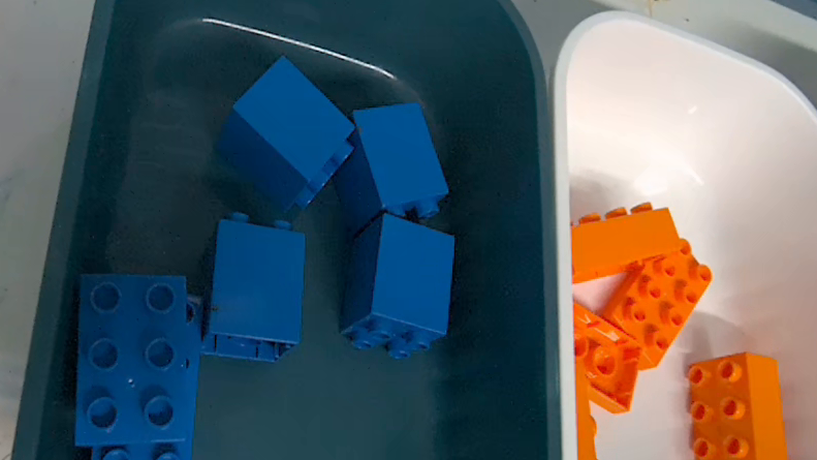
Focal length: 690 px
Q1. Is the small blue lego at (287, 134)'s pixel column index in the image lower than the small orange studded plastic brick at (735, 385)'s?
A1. yes

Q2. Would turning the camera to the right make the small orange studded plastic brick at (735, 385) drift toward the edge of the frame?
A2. no

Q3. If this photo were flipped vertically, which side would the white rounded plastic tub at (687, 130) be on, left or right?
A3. right

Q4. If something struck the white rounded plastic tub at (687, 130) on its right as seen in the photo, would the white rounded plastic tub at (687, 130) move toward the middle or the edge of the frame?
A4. the middle

